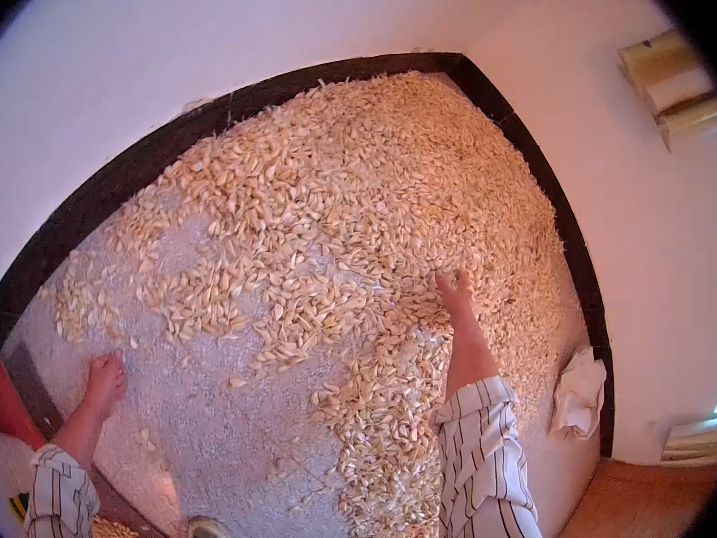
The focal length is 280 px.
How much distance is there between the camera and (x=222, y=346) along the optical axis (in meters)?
0.401

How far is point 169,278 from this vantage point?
1.250ft

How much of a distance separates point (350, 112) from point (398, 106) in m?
0.157

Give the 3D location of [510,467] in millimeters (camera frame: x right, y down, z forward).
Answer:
(155, 191, 188)

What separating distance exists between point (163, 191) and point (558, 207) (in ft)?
3.941

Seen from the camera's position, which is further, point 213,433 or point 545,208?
point 545,208

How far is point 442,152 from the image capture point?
0.673m

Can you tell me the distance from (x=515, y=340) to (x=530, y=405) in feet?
0.887

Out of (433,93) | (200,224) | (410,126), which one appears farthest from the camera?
(433,93)

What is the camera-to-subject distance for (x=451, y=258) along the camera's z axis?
0.590 metres

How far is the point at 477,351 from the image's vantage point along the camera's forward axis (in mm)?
362

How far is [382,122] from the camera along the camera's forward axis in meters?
0.588

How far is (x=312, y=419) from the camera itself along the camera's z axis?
0.439 m

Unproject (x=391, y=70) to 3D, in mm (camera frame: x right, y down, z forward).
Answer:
(101, -563, 628)

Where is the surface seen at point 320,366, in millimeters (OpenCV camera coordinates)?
(-67, 173, 465)

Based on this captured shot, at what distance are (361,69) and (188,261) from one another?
571 mm

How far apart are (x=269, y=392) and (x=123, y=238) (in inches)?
15.05

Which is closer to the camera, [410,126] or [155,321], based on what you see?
[155,321]

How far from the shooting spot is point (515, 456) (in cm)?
20.1

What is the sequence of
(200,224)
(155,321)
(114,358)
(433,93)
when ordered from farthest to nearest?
(433,93) > (200,224) > (155,321) > (114,358)

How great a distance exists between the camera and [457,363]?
0.368 m

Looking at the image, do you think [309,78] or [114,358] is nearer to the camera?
[114,358]

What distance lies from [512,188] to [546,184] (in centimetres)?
24.7
